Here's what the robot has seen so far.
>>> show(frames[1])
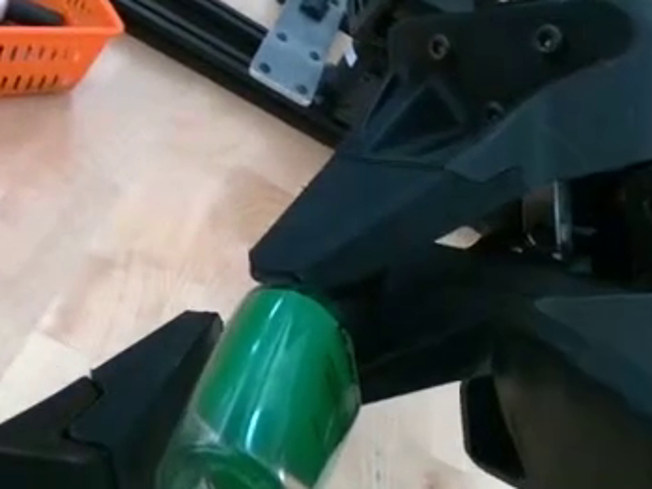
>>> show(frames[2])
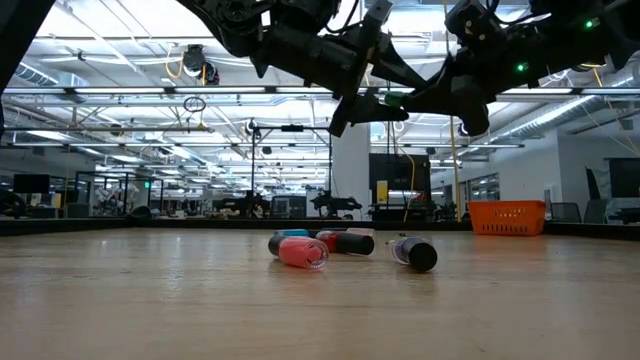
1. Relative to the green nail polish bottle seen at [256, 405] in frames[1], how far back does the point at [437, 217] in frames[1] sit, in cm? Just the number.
2.5
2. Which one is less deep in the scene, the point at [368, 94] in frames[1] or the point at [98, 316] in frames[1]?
point at [98, 316] in frames[1]
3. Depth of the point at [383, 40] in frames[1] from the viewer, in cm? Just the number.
40.9
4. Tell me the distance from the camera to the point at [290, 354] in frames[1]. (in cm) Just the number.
8.1
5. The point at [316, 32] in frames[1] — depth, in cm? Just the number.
48.6
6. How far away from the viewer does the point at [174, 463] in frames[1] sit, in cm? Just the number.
7.1
